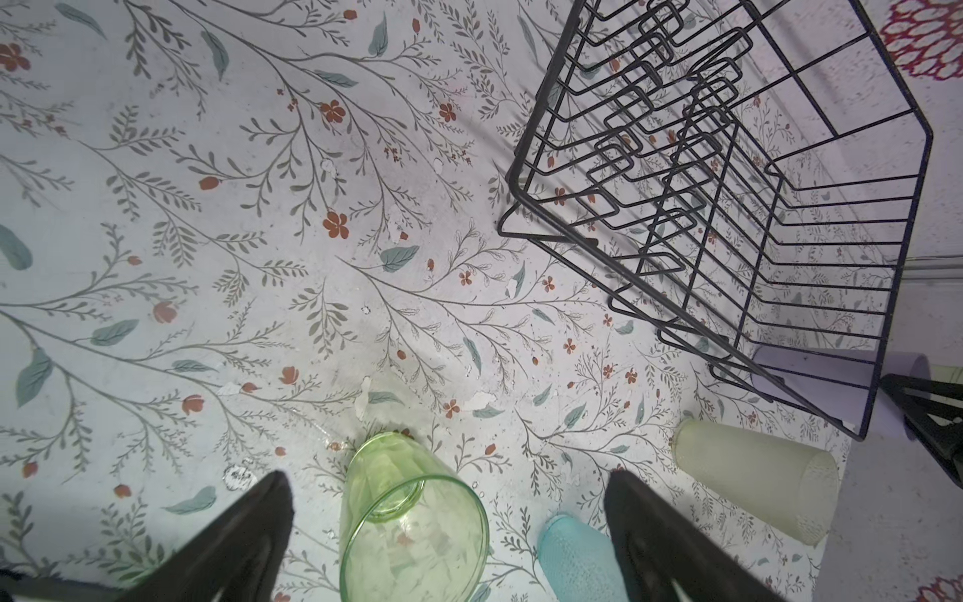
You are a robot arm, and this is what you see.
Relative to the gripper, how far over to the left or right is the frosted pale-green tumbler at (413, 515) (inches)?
Best guess: 1.2 in left.
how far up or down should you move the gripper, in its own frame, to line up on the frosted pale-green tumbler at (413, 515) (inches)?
Shift 7.0 in down.
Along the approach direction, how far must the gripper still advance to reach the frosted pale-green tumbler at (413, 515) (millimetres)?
Around 106 mm forward.
